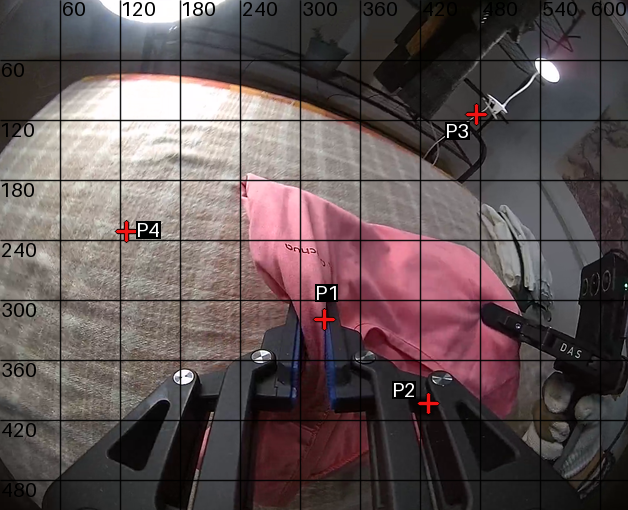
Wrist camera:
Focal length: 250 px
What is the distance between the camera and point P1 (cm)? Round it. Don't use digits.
eleven centimetres
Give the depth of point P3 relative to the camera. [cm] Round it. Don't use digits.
one hundred fourteen centimetres
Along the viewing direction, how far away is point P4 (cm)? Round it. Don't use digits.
fourteen centimetres
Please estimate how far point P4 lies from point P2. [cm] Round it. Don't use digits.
twenty centimetres
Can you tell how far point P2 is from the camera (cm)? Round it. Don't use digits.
six centimetres
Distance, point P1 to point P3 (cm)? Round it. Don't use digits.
one hundred sixty-nine centimetres
